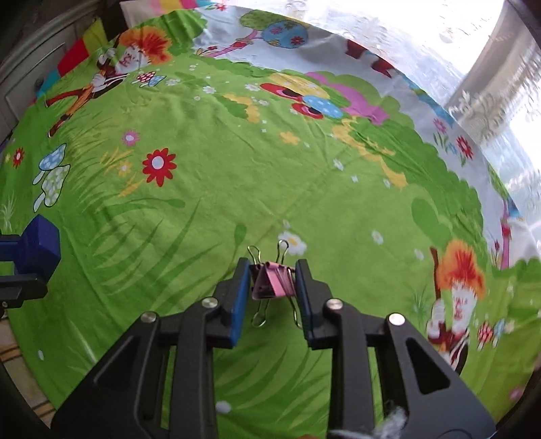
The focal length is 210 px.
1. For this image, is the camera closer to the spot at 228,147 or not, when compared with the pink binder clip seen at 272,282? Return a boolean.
false
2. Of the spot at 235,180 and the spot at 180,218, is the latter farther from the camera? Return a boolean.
false
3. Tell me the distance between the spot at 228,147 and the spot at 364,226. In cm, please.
13.5
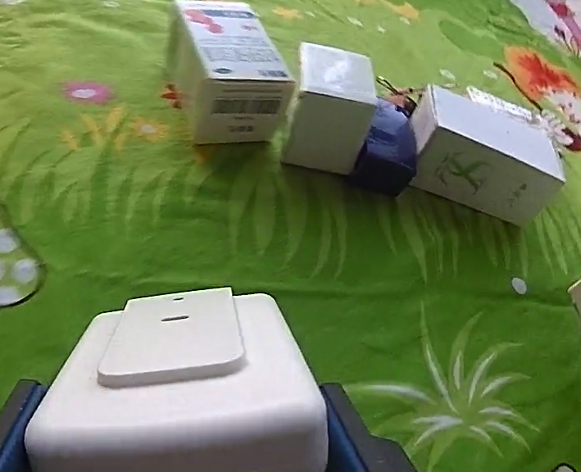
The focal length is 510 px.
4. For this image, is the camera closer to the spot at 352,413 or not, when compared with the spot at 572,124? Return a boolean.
true
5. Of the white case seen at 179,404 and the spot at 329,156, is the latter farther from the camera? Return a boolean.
true
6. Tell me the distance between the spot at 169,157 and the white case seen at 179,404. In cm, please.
14.6
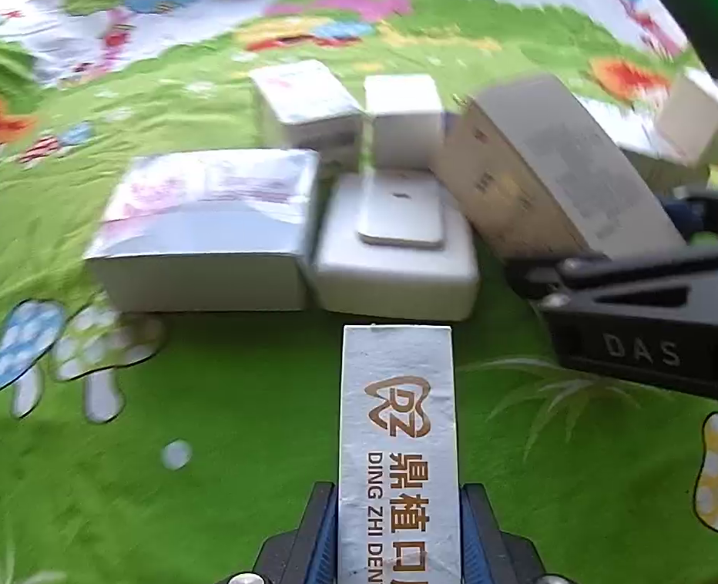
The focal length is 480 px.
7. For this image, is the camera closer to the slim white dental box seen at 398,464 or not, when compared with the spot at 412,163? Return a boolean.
true
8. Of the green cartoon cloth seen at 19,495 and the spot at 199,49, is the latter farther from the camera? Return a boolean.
true
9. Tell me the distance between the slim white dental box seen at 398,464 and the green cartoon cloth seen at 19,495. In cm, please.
15.4
